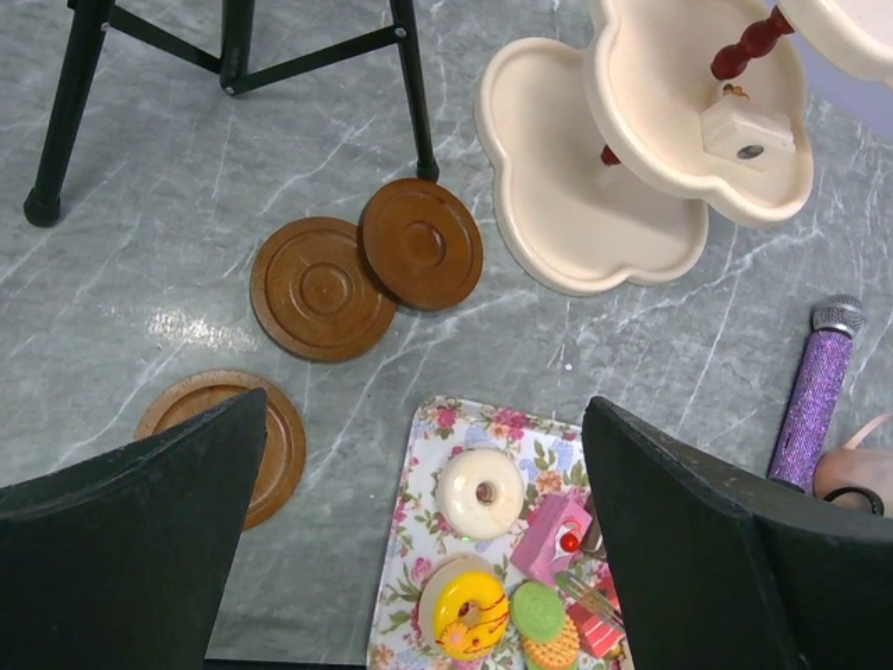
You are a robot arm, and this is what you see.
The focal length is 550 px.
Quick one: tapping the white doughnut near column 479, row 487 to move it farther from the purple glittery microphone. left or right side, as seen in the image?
right

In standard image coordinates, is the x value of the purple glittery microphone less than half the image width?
no

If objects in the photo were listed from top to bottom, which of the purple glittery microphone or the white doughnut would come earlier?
the purple glittery microphone

